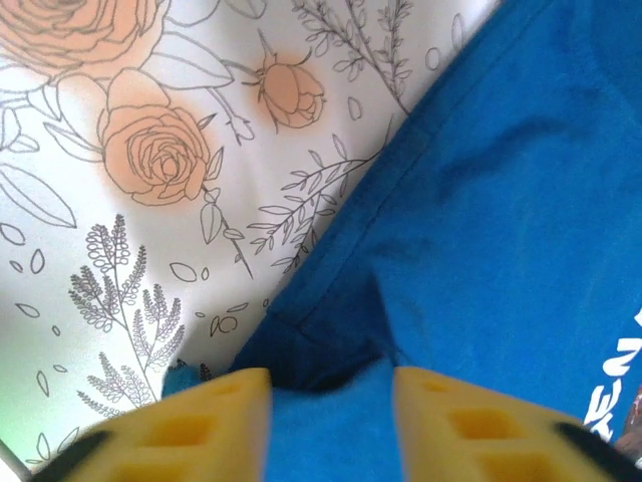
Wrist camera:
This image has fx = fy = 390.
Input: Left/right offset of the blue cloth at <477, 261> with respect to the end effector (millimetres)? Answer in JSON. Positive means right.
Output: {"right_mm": 58}
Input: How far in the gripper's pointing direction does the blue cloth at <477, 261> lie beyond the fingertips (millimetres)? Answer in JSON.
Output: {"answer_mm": 64}
